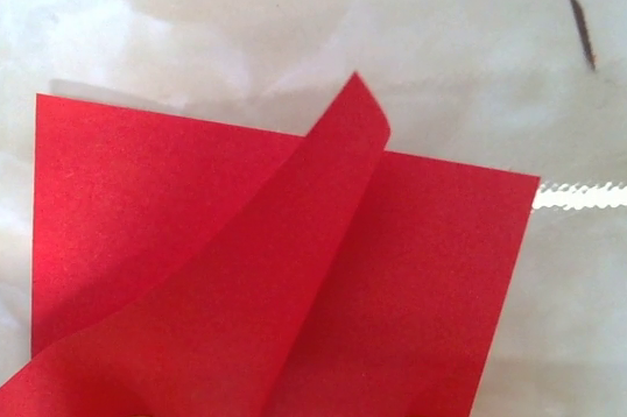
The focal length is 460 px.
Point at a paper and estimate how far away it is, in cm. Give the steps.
Position in the image: (276, 295)
Opposite edges: (34, 270), (488, 346)
Size in the image = sqrt((488 - 34)**2 + (346 - 270)**2) = 460 px
Actual size ~ 9.4 cm
Depth = focal length * actual size / size in the image = 460 * 9.4 / 460 = 9.4 cm
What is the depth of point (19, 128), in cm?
9.2
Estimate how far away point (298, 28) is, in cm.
7.8
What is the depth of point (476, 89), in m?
0.076
